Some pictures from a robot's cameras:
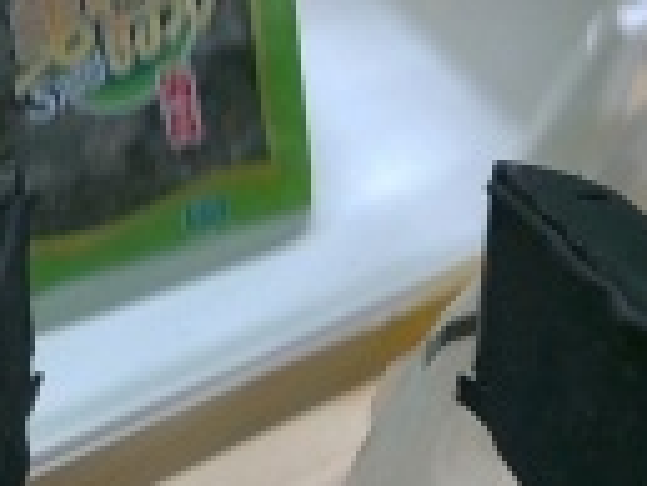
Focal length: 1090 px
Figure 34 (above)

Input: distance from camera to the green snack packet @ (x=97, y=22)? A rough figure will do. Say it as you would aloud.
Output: Twenty-six centimetres
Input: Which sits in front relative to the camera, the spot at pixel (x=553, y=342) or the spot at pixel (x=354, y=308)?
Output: The spot at pixel (x=553, y=342)
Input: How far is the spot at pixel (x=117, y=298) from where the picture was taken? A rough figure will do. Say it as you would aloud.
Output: Thirty centimetres
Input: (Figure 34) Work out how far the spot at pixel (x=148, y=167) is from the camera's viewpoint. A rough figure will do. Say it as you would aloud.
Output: Twenty-eight centimetres
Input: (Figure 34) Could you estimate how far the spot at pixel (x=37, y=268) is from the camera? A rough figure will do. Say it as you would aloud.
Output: Twenty-seven centimetres
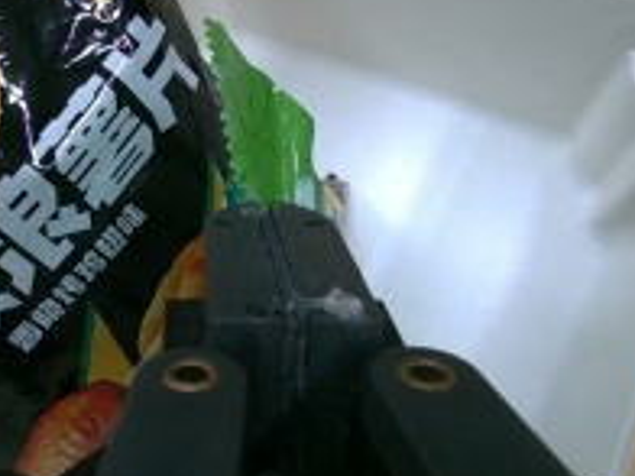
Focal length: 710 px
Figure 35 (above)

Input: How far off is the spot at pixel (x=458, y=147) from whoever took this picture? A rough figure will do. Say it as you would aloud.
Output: Twenty-eight centimetres
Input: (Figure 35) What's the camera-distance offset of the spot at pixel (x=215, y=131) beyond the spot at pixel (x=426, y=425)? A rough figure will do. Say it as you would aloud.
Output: Ten centimetres
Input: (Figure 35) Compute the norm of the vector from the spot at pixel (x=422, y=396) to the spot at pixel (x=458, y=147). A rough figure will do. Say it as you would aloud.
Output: Twenty-one centimetres
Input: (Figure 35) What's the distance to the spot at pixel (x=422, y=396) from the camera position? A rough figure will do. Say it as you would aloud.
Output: Seven centimetres
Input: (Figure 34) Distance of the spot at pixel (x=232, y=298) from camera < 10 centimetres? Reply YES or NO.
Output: NO
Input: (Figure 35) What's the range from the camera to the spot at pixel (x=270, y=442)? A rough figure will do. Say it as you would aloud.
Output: Nine centimetres
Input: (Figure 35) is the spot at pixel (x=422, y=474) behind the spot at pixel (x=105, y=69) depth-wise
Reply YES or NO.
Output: NO
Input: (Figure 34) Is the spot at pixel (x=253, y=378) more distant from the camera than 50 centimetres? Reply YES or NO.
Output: NO
